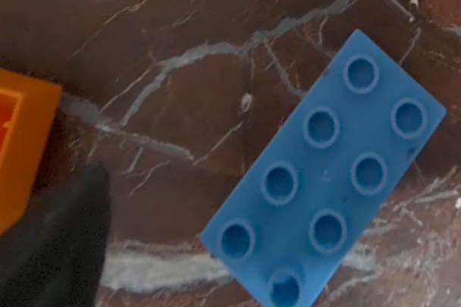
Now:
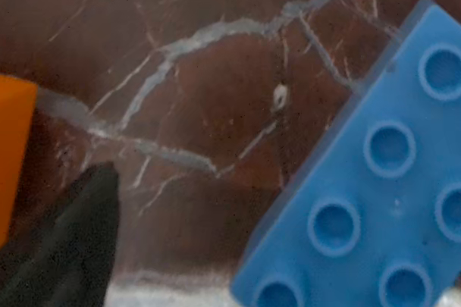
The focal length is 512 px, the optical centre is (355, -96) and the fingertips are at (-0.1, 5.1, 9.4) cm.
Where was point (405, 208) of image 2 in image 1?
[331, 176]
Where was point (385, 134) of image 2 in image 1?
[318, 117]
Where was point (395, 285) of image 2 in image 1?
[321, 227]
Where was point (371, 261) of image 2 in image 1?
[305, 211]
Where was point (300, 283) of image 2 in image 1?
[253, 226]
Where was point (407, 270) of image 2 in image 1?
[330, 216]
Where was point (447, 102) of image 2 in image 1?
[362, 95]
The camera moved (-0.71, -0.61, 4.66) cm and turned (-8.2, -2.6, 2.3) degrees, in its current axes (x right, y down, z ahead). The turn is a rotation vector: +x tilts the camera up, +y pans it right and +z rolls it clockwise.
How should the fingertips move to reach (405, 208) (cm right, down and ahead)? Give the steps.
Same point in image 1: (331, 176)
Lens distortion: small
Without the rotation = (331, 176) rotated by (8.2, 2.6, -2.3) degrees = (364, 88)
Shift in y = 88 - 208 = -120 px
Pixels from centre = 88 - (-96) = 184 px
Depth = (focal length * move down - pixels from centre * move ahead) / shift = (512 * (-0.61) - 184 * 4.66) / (-120) = (-312.32 - 857.44) / (-120) = -1169.76 / (-120) = 9.7 cm
Right of the camera ≈ 0.9 cm
Down from the camera ≈ 5.4 cm
Offset = (right, down, depth) - fingertips = (0.9, 5.4, 9.7) - (-0.1, 5.1, 9.4) = (1.0, 0.3, 0.3) cm
If I closed now, would that point be between the fingertips? yes
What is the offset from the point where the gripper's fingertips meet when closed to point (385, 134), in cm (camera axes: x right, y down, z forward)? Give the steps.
Same point in image 1: (318, 117)
Lens distortion: small
Without the rotation = (318, 117) rotated by (8.2, 2.6, -2.3) degrees = (349, 36)
Shift in y = 36 - 134 = -98 px
Pixels from centre = 36 - (-96) = 132 px
Depth = (focal length * move down - pixels from centre * move ahead) / shift = (512 * (-0.61) - 132 * 4.66) / (-98) = (-312.32 - 615.12) / (-98) = -927.44 / (-98) = 9.5 cm
Right of the camera ≈ 0.6 cm
Down from the camera ≈ 4.0 cm
Offset = (right, down, depth) - fingertips = (0.6, 4.0, 9.5) - (-0.1, 5.1, 9.4) = (0.7, -1.1, 0.1) cm
If I closed now, would that point be between the fingertips? maybe
